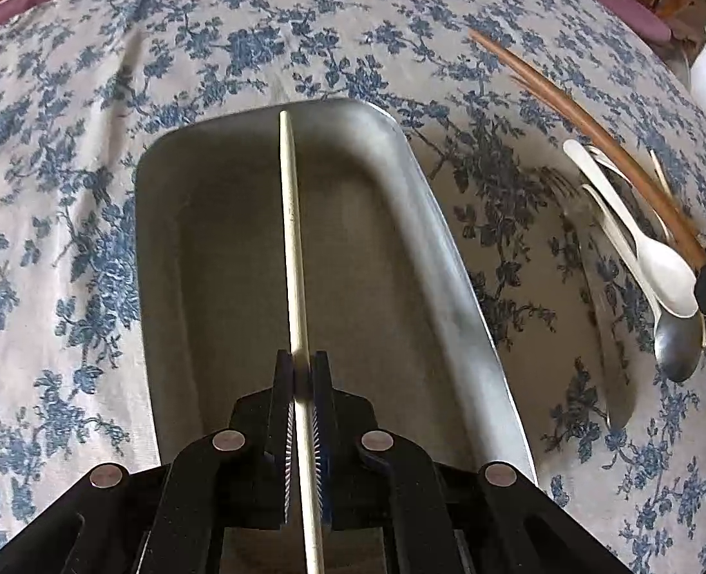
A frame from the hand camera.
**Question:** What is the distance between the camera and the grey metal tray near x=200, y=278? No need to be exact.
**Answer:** 19 cm

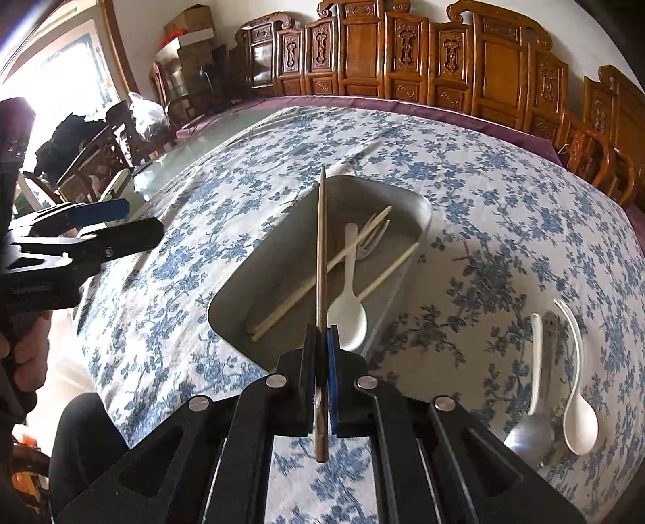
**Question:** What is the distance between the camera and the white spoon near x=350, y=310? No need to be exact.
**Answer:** 20 cm

